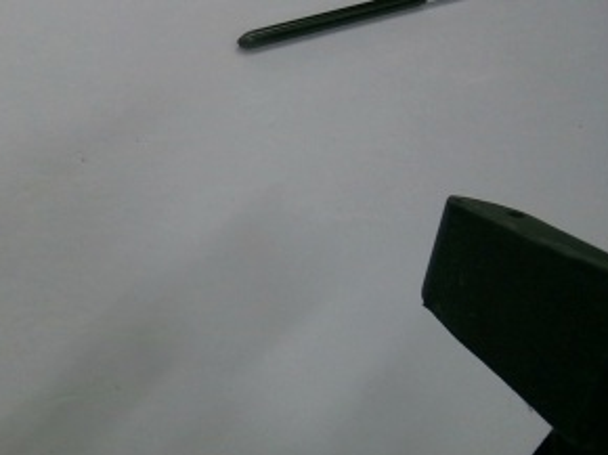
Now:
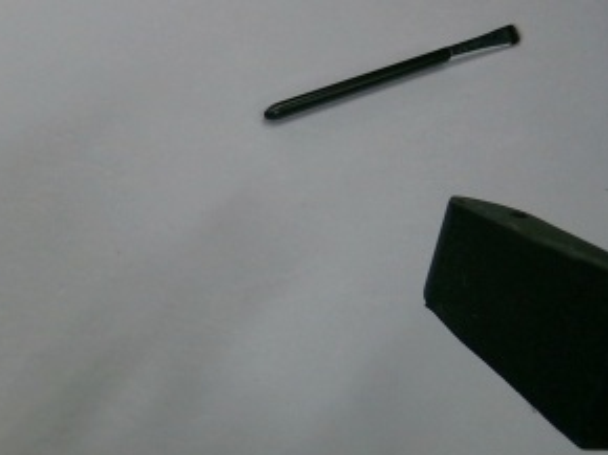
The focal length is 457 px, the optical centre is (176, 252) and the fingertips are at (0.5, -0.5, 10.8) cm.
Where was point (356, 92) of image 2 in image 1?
[333, 26]
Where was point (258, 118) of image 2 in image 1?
[232, 45]
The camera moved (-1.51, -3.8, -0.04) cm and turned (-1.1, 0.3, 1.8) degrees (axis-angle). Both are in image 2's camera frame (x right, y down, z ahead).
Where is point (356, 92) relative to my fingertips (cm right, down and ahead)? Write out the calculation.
Same point in image 1: (333, 26)
Lens distortion: small
Corrected for the turn = (333, 26) rotated by (1.1, -0.3, -1.8) degrees = (324, 11)
Parallax in y = 11 - 92 = -81 px
Pixels from centre = 11 - 252 = -241 px
Depth = (focal length · move down - pixels from centre · move ahead) / parallax = (457 · (-3.8) - (-241) · (-0.04)) / (-81) = (-1736.6 - 9.64) / (-81) = -1746.24 / (-81) = 21.6 cm
Right of the camera = (x - centre x) · depth / focal length = (356 - 176) · 21.6 / 457 = 8.5 cm
Down from the camera = (y - centre y) · depth / focal length = (92 - 252) · 21.6 / 457 = -7.6 cm
From the fingertips = (right, down, depth) - fingertips = (8.5, -7.6, 21.6) - (0.5, -0.5, 10.8) = (8.0, -7.1, 10.8) cm
Between the fingers? no
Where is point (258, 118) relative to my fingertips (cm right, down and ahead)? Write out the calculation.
Same point in image 1: (232, 45)
Lens distortion: small
Corrected for the turn = (232, 45) rotated by (1.1, -0.3, -1.8) degrees = (223, 33)
Parallax in y = 33 - 118 = -85 px
Pixels from centre = 33 - 252 = -219 px
Depth = (focal length · move down - pixels from centre · move ahead) / parallax = (457 · (-3.8) - (-219) · (-0.04)) / (-85) = (-1736.6 - 8.76) / (-85) = -1745.36 / (-85) = 20.5 cm
Right of the camera = (x - centre x) · depth / focal length = (258 - 176) · 20.5 / 457 = 3.7 cm
Down from the camera = (y - centre y) · depth / focal length = (118 - 252) · 20.5 / 457 = -6.0 cm
From the fingertips = (right, down, depth) - fingertips = (3.7, -6.0, 20.5) - (0.5, -0.5, 10.8) = (3.2, -5.5, 9.7) cm
Between the fingers? no
